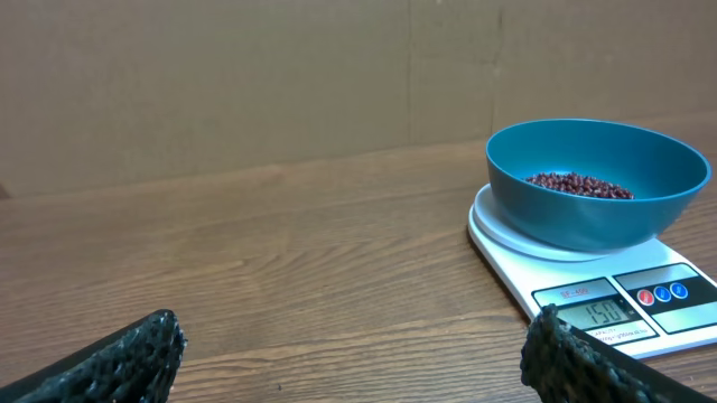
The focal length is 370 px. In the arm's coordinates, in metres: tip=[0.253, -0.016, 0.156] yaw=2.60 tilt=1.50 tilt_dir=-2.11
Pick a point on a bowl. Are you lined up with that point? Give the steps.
Bowl: at (597, 183)
Spot straight below the gripper: below the image
Error right in the image ≈ 0.230 m
Error up in the image ≈ 0.258 m
Image right, in the arm's axes = (cos(yaw), sin(yaw)) = (cos(2.60), sin(2.60)) = (-0.857, 0.516)
Image up, in the arm's axes = (-sin(yaw), cos(yaw)) = (-0.516, -0.857)
Move = error right × image right + error up × image up = 0.230 × (-0.857, 0.516) + 0.258 × (-0.516, -0.857) = (-0.330, -0.102) m
New position = tip + move = (0.253, -0.016) + (-0.330, -0.102) = (-0.077, -0.118) m
Distance to move = √((-0.330)² + (-0.102)²) = 0.345 m
Lined up (within 0.02 m)? 0.345 ≥ 0.02, so no
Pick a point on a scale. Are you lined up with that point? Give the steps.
Scale: at (627, 308)
Spot straight below the gripper: below the image
Error right in the image ≈ 0.193 m
Error up in the image ≈ 0.130 m
Image right, in the arm's axes = (cos(yaw), sin(yaw)) = (cos(2.60), sin(2.60)) = (-0.857, 0.516)
Image up, in the arm's axes = (-sin(yaw), cos(yaw)) = (-0.516, -0.857)
Move = error right × image right + error up × image up = 0.193 × (-0.857, 0.516) + 0.130 × (-0.516, -0.857) = (-0.232, -0.012) m
New position = tip + move = (0.253, -0.016) + (-0.232, -0.012) = (0.021, -0.028) m
Distance to move = √((-0.232)² + (-0.012)²) = 0.232 m
Lined up (within 0.02 m)? 0.232 ≥ 0.02, so no
